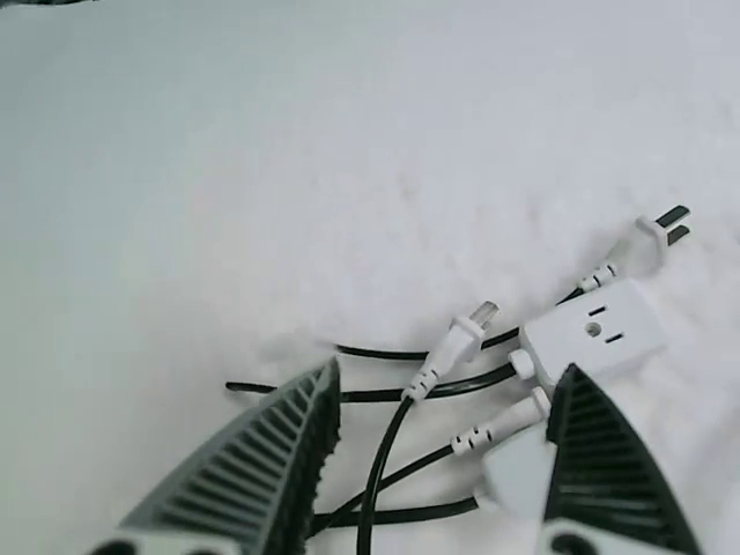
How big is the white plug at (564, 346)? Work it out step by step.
Actual span ~ 5.5 cm
Edge pixels: (514, 366), (653, 312)
Span in pixels = sqrt((653 - 514)**2 + (366 - 312)**2) = 149 px
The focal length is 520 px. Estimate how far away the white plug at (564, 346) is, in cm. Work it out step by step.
Depth = focal length * actual span / span in pixels = 520 * 5.5 / 149 = 19.2 cm
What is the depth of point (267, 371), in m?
0.235
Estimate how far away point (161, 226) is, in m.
0.298
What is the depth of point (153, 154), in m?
0.333
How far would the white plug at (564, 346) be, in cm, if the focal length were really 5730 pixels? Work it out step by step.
Depth = focal length * actual span / span in pixels = 5730 * 5.5 / 149 = 211.5 cm
